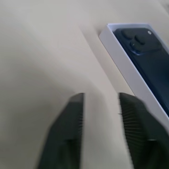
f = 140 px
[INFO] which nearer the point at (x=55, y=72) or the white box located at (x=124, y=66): the point at (x=55, y=72)
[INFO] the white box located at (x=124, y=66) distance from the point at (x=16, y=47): 10.9cm
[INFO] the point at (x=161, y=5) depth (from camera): 29.7cm
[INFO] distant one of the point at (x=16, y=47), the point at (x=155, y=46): the point at (x=155, y=46)
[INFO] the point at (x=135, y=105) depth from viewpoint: 7.5cm
